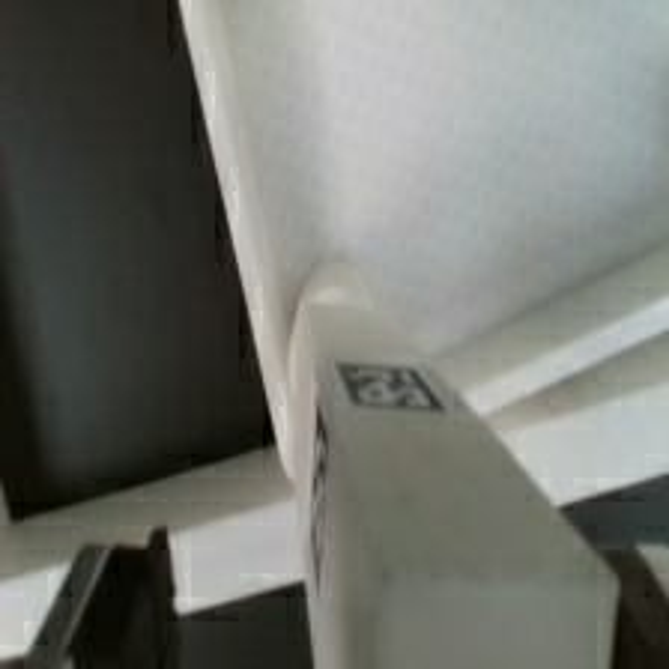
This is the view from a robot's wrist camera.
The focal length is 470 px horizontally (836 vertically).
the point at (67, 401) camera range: 20.7 cm
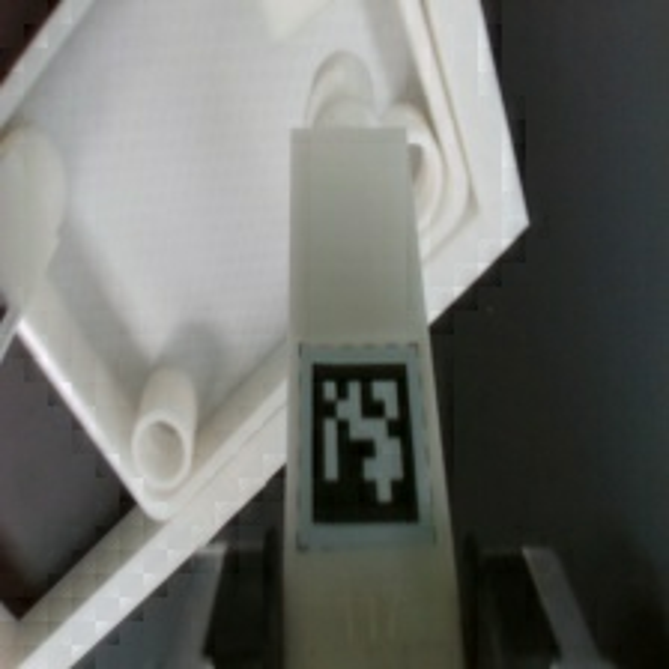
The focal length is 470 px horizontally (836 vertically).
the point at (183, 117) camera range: 24.4 cm
